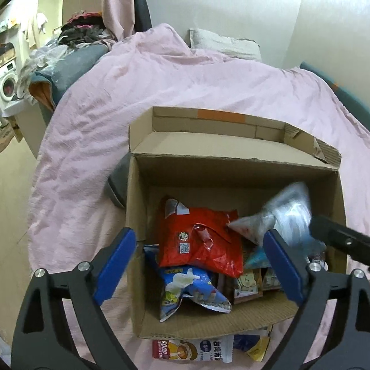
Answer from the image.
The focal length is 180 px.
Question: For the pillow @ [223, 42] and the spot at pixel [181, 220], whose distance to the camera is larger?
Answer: pillow @ [223, 42]

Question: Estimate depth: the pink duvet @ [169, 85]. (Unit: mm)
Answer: 551

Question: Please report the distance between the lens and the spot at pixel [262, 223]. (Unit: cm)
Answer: 17.8

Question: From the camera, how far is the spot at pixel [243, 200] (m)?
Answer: 0.263

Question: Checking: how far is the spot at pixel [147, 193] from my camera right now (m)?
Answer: 0.244

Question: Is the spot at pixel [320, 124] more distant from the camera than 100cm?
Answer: No

